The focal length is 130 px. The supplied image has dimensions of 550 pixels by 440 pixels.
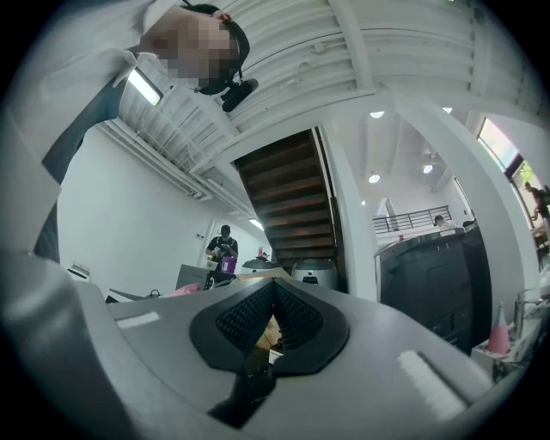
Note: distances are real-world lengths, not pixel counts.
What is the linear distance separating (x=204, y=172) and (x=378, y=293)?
291.5 cm

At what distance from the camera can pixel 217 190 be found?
2.37 m

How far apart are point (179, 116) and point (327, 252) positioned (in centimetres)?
320.5

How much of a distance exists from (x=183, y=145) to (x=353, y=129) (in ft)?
16.23

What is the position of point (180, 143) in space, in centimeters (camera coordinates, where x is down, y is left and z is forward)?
(-120.3, 154.7, 167.8)

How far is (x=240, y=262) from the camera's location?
3.29 m

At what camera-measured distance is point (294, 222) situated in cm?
213.6

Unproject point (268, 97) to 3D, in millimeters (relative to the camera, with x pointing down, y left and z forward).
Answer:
(-1364, 79, 1176)

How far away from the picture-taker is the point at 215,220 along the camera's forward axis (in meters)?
2.86

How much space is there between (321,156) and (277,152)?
0.62 metres

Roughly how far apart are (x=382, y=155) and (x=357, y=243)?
596.9cm

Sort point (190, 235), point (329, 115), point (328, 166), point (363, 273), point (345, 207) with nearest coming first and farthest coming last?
1. point (363, 273)
2. point (345, 207)
3. point (329, 115)
4. point (328, 166)
5. point (190, 235)

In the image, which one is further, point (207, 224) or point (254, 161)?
point (207, 224)

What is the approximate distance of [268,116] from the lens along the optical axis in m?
1.39

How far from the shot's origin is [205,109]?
1127 mm

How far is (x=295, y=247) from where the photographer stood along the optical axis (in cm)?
238.9

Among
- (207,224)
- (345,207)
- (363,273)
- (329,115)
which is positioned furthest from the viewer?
(207,224)

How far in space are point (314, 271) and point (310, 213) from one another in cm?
98.9

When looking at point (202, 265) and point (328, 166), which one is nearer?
point (328, 166)

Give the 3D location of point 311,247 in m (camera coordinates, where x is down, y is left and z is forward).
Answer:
(0.559, -0.659, 2.289)

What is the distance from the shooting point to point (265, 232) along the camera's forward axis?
2476 mm

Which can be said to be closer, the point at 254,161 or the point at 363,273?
the point at 363,273

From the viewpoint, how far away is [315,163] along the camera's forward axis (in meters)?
1.59
